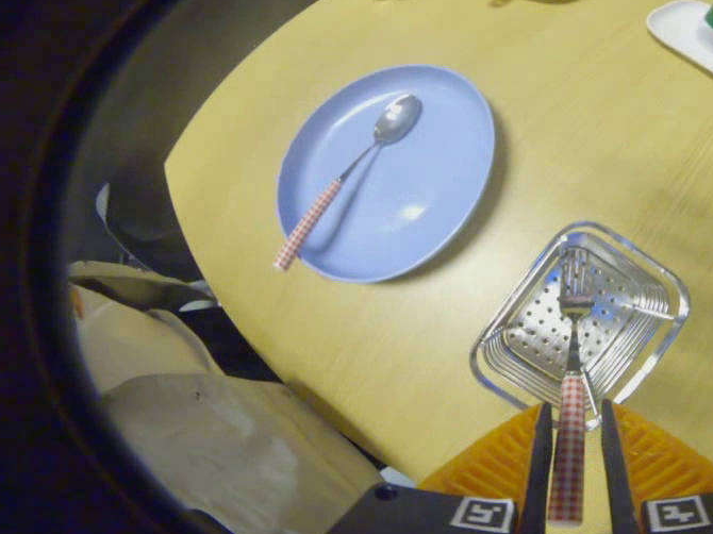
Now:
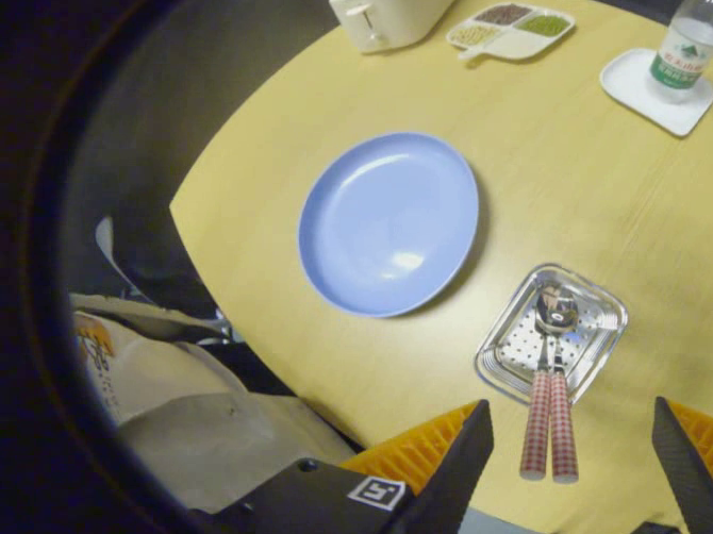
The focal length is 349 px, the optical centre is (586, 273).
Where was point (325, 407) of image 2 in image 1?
[309, 392]
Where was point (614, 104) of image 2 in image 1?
[663, 50]
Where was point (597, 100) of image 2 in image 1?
[643, 44]
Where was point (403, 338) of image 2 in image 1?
[393, 309]
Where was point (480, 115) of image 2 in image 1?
[505, 51]
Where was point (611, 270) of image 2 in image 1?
[655, 237]
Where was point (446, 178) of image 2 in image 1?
[459, 116]
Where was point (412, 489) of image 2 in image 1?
on the gripper
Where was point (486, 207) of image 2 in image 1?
[505, 152]
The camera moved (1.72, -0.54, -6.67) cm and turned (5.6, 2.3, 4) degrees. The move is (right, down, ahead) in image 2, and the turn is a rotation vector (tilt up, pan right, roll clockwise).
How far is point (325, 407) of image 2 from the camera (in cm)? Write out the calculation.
Match in image 1: (309, 392)
Lens distortion: too large to triangulate
Depth ~ 28.9 cm
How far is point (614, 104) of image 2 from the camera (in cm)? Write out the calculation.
Match in image 1: (663, 50)
Lens distortion: too large to triangulate
Depth ~ 37.8 cm
